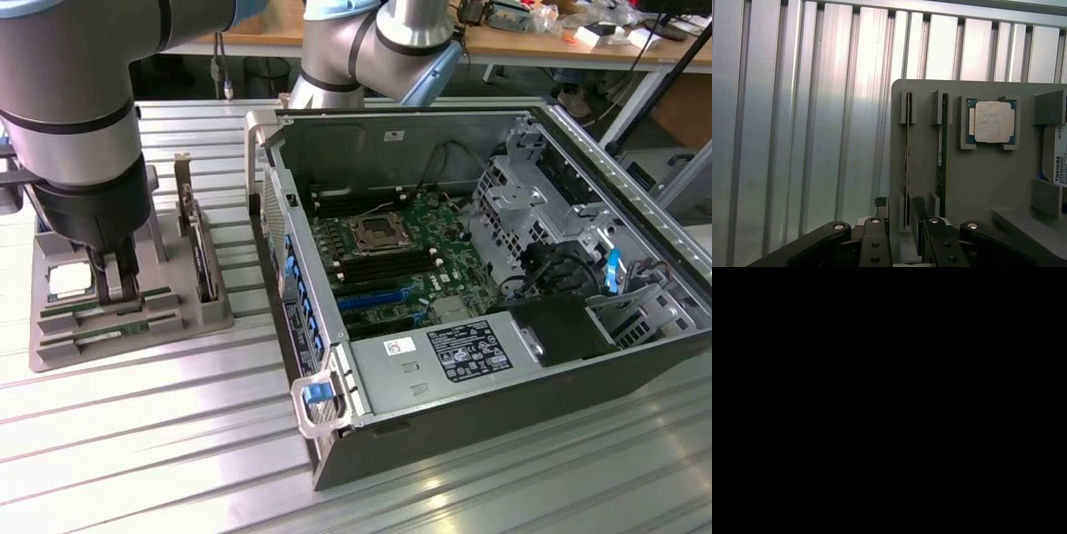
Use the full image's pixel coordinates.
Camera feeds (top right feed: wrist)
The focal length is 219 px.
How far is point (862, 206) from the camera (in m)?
0.249
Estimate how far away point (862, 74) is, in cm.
24.6
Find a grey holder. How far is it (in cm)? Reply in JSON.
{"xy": [972, 183], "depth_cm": 24.2}
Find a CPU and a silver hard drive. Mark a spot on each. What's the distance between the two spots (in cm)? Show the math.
CPU: at (992, 123), depth: about 22.9 cm
Silver hard drive: at (1058, 161), depth: about 21.5 cm
Difference across the image: about 7.2 cm
Depth difference = 22.9 - 21.5 = 1.4 cm
Total distance = sqrt(difference across the image^2 + depth difference^2) = sqrt(7.2^2 + 1.4^2) = 7.3 cm
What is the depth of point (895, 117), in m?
0.243
